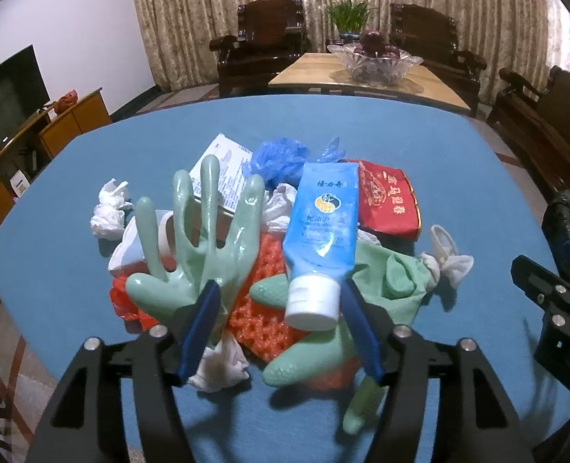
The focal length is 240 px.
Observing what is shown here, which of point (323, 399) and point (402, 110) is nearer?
point (323, 399)

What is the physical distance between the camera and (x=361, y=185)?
0.194m

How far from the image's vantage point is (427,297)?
0.543ft

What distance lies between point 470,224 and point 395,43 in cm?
236.8

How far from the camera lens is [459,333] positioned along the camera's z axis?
0.140m

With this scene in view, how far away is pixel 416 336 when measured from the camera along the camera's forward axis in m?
0.070

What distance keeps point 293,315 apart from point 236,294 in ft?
0.132

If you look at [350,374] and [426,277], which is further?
[426,277]

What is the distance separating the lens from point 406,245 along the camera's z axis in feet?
0.656

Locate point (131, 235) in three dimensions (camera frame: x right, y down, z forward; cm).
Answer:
(-14.8, 0.4, 19.9)

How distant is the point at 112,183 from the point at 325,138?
1.008ft

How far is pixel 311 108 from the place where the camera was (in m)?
0.407

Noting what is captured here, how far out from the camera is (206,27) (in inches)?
79.17

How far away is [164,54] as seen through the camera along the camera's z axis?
2.317m

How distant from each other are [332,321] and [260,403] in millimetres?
84

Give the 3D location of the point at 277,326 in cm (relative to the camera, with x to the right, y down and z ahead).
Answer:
(-0.4, 5.6, 13.4)

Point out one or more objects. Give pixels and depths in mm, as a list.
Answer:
- blue tube [321,239]: 147 mm
- pale green rubber glove [204,251]: 133 mm
- blue tabletop [83,211]: 291 mm

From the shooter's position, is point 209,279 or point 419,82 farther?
point 419,82
